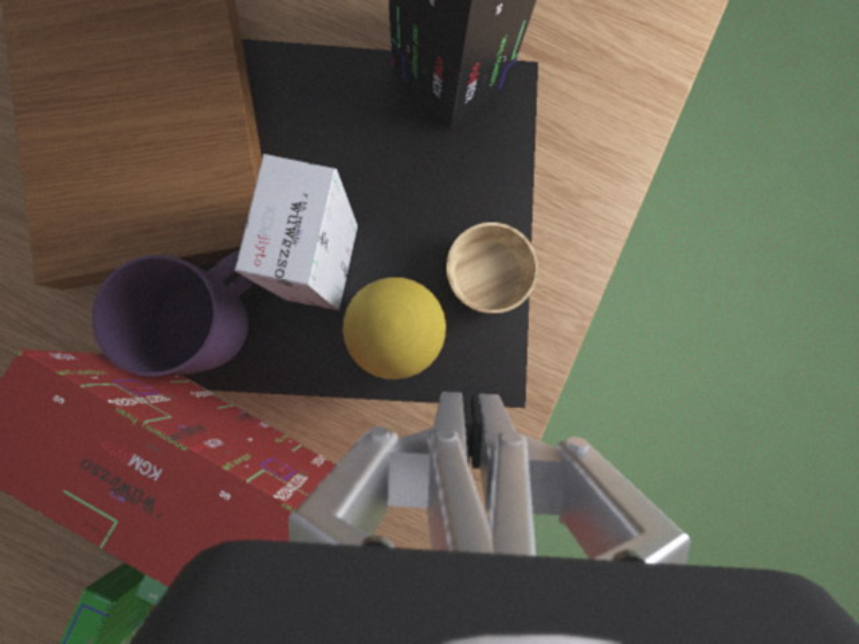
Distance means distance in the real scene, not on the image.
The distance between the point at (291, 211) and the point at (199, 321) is 6 inches.
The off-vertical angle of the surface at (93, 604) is 90 degrees.
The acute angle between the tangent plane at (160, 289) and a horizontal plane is 85 degrees.
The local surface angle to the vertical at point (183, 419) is 0 degrees.
